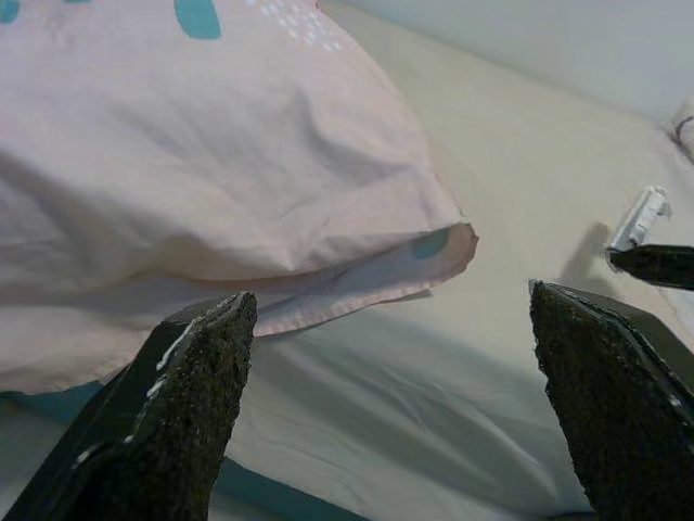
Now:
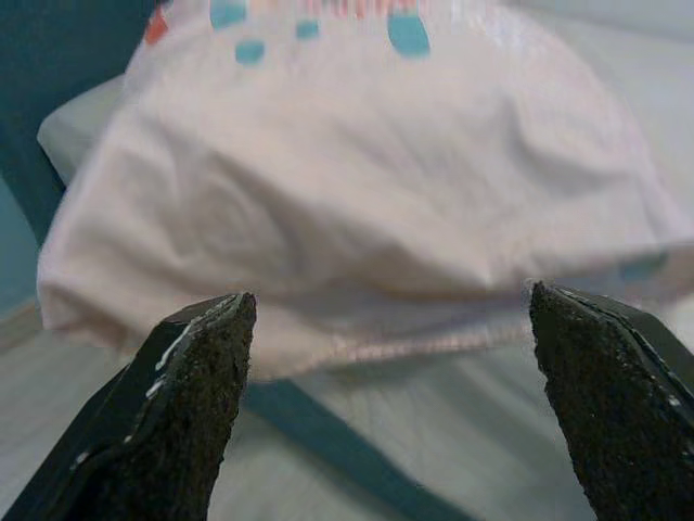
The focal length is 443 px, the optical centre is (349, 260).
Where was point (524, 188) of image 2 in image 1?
[319, 176]
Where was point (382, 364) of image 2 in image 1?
hidden
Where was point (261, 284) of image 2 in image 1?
[41, 283]
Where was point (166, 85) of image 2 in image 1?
out of view
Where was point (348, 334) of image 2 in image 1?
hidden
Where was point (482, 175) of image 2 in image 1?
[277, 163]
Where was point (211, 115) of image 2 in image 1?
out of view
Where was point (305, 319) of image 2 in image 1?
[103, 318]
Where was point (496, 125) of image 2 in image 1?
[289, 115]
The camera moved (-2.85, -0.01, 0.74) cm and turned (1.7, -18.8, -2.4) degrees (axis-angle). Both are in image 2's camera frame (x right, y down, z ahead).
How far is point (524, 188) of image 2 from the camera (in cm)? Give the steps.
In image 1: (319, 176)
Lens distortion: small
Without the rotation = (319, 176) rotated by (-1.7, 18.8, 2.4) degrees = (470, 189)
Parallax in x = 470 − 524 = -54 px
Pixels from centre = 470 − 349 = 121 px
Depth = (focal length × move right − pixels from centre × move ahead) / parallax = (443 × (-2.85) − 121 × 0.74) / (-54) = (-1262.55 − 89.54) / (-54) = -1352.09 / (-54) = 25.0 cm
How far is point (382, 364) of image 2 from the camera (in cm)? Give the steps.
In image 1: hidden, so can't triangulate
Estimated depth ≈ 36.4 cm
